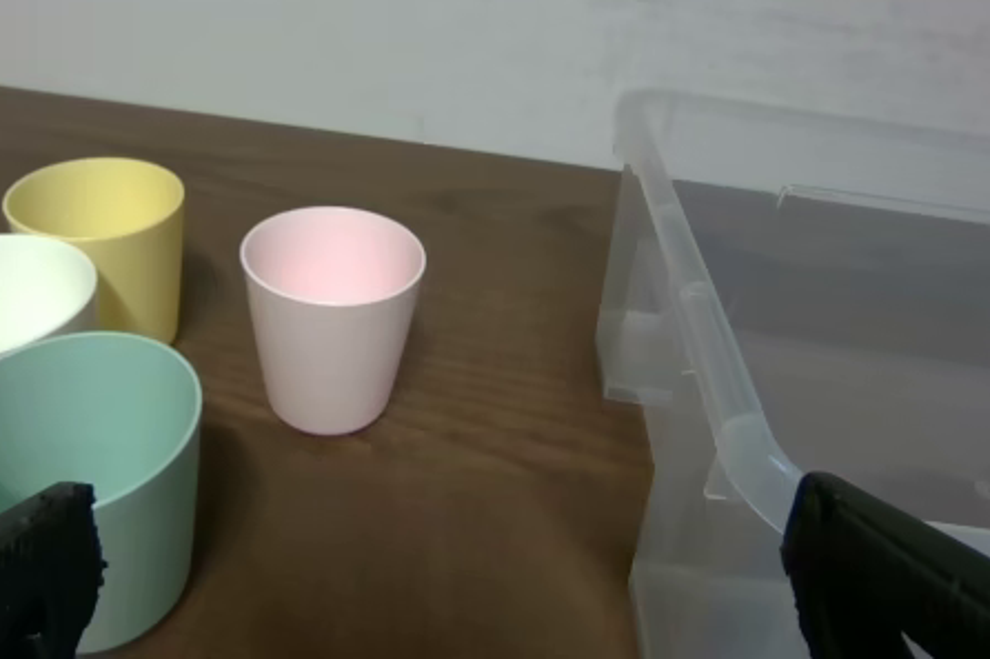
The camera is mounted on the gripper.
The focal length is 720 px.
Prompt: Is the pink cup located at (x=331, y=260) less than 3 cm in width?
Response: Nope

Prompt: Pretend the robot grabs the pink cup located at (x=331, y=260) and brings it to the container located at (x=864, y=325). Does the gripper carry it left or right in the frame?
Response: Right

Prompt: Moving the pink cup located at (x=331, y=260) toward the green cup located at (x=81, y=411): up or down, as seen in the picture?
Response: Down

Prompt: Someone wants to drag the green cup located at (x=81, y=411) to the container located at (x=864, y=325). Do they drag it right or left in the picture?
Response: Right

